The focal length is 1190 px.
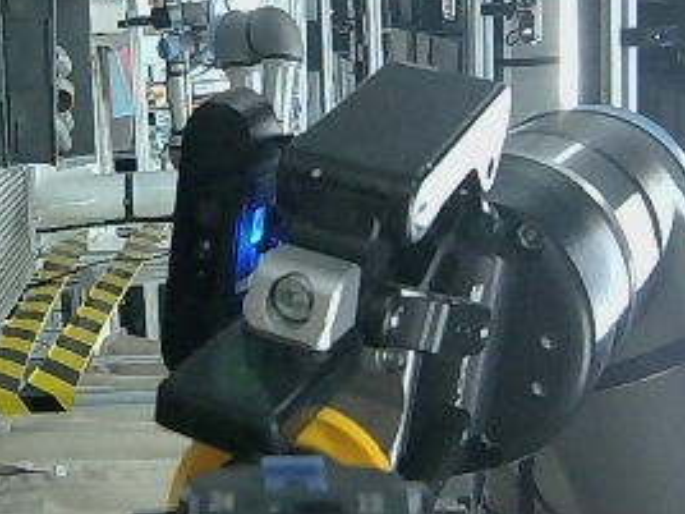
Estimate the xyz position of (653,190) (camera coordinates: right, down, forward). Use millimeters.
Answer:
(97, -22, 388)

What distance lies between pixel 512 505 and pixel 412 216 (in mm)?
326

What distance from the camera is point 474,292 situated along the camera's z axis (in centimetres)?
27.7

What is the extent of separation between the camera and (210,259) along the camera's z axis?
343 millimetres

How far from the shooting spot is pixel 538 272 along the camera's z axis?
286 mm

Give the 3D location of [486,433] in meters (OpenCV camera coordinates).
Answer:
(0.034, 0.042, 0.297)

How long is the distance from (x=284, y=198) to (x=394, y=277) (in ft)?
0.09

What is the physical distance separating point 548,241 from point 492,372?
0.03m

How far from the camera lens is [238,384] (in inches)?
7.45

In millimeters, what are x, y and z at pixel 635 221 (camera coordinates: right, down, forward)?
(84, -11, 357)

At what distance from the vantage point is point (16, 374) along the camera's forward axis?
2.24 m

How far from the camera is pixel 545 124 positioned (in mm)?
390

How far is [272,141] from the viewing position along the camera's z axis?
340mm

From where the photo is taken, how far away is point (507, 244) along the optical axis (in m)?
0.28

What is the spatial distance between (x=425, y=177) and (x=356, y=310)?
2.7 cm

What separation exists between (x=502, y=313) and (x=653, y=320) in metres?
0.14

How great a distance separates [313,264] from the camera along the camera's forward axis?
0.674ft
